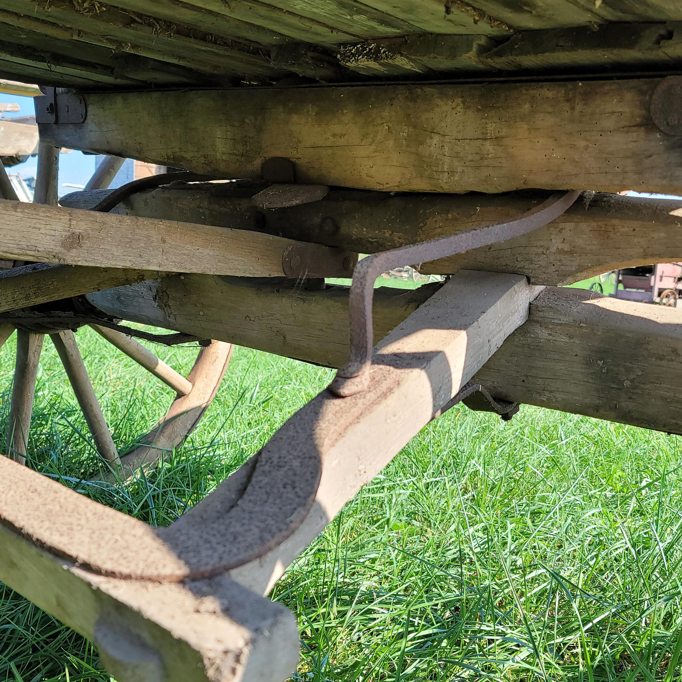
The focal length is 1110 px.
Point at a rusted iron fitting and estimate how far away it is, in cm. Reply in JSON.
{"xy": [419, 256], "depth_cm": 114.1}
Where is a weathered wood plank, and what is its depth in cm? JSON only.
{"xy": [530, 256], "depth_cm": 135.6}
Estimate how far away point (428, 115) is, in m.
1.378
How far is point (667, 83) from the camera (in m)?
1.220
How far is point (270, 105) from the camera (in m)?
1.508
